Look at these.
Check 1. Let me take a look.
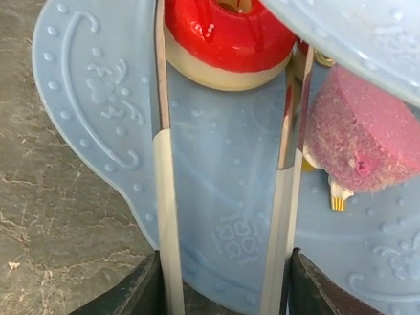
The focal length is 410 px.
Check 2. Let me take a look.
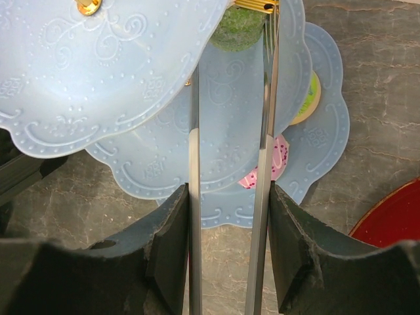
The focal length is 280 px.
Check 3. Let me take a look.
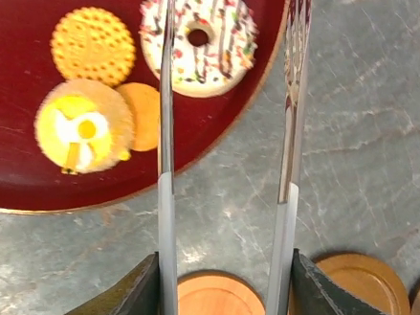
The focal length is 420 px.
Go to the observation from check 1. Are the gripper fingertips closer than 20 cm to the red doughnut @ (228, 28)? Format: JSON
{"result": true}

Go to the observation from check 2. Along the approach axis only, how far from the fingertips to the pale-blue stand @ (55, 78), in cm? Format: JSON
{"result_cm": 3.4}

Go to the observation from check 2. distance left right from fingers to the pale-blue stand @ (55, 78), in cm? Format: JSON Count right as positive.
{"right_cm": -8.4}

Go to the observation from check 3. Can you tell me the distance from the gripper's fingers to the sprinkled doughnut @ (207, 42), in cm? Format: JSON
{"result_cm": 15.3}

